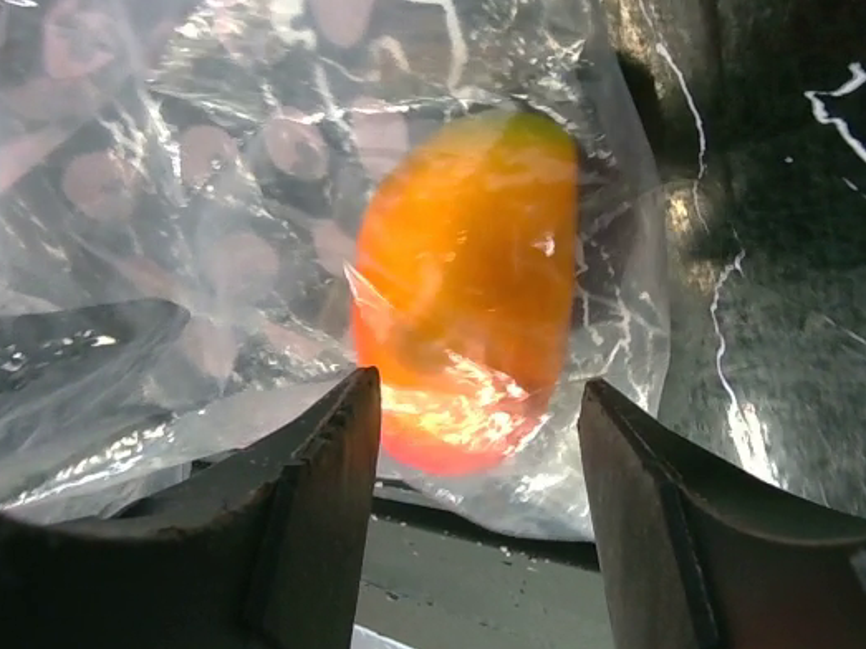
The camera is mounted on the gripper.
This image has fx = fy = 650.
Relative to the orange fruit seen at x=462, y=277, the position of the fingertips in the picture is lower.
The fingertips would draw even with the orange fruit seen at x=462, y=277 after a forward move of 2 cm.
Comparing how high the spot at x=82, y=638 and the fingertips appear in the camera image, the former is lower.
